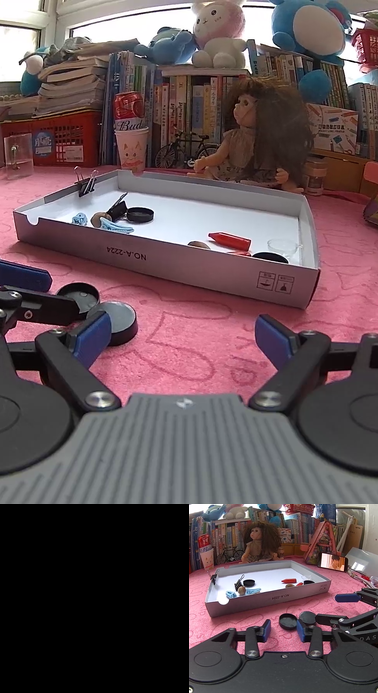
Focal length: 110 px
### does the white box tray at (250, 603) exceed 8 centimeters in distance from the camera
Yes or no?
yes

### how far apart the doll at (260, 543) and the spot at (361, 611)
about 49.4 centimeters

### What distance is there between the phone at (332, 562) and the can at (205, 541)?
about 62.0 centimeters

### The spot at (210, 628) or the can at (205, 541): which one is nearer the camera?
the spot at (210, 628)

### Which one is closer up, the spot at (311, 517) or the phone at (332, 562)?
the phone at (332, 562)

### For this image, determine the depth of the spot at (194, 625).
about 15.0 centimeters

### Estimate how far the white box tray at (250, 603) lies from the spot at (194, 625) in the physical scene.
about 12.4 centimeters

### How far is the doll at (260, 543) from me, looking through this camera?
about 46.9 centimeters

